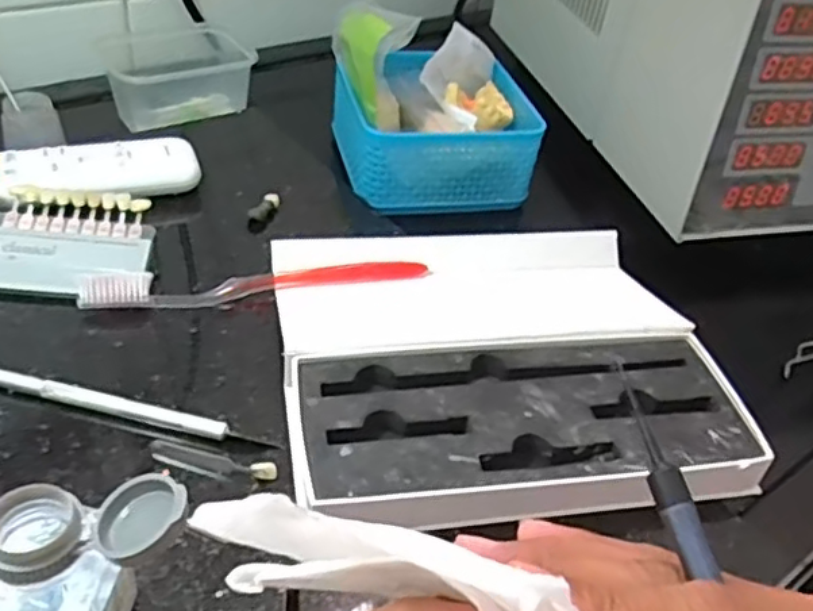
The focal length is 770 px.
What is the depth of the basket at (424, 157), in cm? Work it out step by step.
Edges: (331, 130), (546, 130)
Real size parallel to the image plane ≈ 15.8 cm
Apparent size = 546 - 331 = 215 px
Distance from the camera = focal length * real size / apparent size = 770 * 15.8 / 215 = 56.6 cm
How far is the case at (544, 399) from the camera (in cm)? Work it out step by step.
Edges: (289, 460), (768, 442)
Real size parallel to the image plane ≈ 25.0 cm
Apparent size = sqrt((768 - 289)^2 + (460 - 442)^2) = 479 px
Distance from the camera = focal length * real size / apparent size = 770 * 25.0 / 479 = 40.2 cm
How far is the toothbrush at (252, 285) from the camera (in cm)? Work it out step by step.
Edges: (78, 292), (425, 276)
Real size parallel to the image plane ≈ 19.3 cm
Apparent size = sqrt((425 - 78)^2 + (292 - 276)^2) = 347 px
Distance from the camera = focal length * real size / apparent size = 770 * 19.3 / 347 = 42.8 cm
